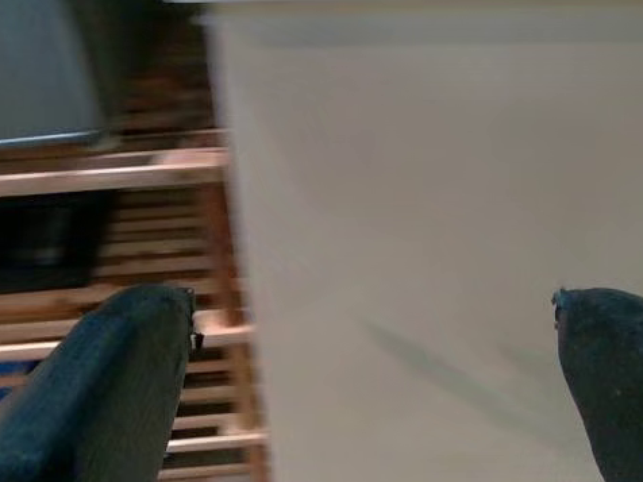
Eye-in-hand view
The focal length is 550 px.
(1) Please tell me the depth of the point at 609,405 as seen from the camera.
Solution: 8.2cm.
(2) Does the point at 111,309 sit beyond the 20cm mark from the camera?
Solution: No.
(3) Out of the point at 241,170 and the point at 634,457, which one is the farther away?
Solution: The point at 241,170.
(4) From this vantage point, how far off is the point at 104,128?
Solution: 44.2cm.
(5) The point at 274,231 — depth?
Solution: 44.7cm.
